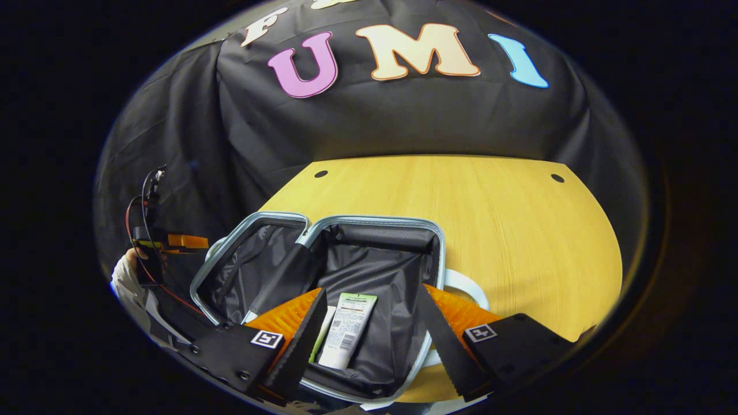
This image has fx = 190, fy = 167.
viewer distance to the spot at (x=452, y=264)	29.0 centimeters.
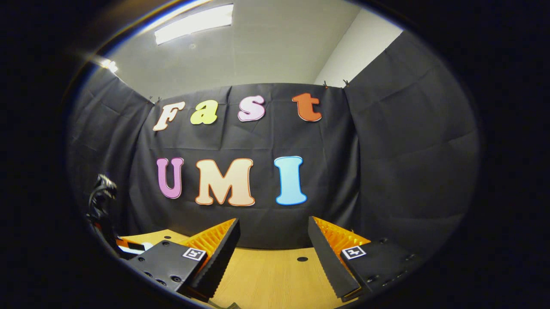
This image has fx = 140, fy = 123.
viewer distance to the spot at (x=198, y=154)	78.4 centimeters.
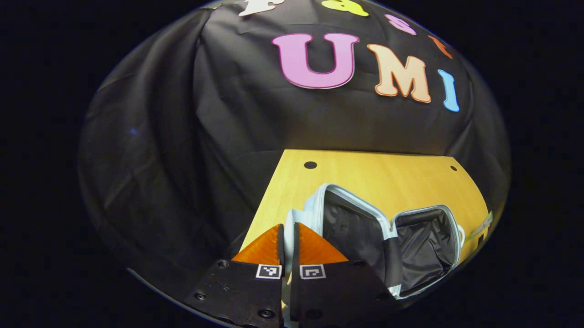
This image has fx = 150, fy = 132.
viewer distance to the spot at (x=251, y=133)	67.0 centimeters.
